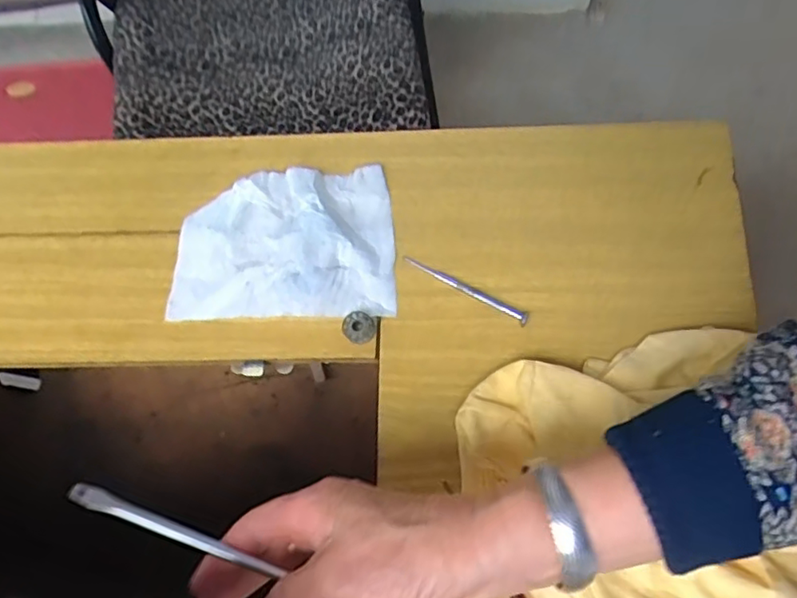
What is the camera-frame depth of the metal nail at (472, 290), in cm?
41.5
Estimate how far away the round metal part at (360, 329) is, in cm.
41.2
